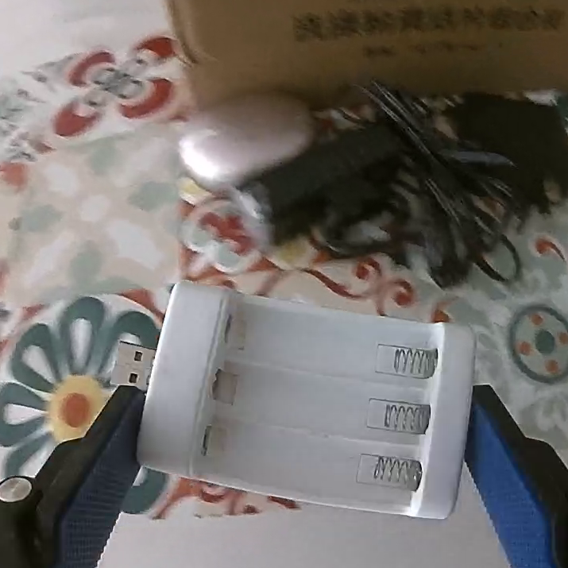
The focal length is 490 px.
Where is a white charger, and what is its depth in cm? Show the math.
Pixel: (297, 400)
Opposite edges: (275, 495), (306, 304)
Span in the image = √((306 − 275)² + (495 − 304)²) = 193 px
True span ≈ 4.5 cm
Depth = focal length × true span / span in the image = 490 × 4.5 / 193 = 11.4 cm
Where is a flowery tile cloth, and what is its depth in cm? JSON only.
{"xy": [14, 229], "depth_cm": 21.9}
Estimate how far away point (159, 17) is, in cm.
30.9
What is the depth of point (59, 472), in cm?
7.2
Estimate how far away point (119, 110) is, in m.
0.257
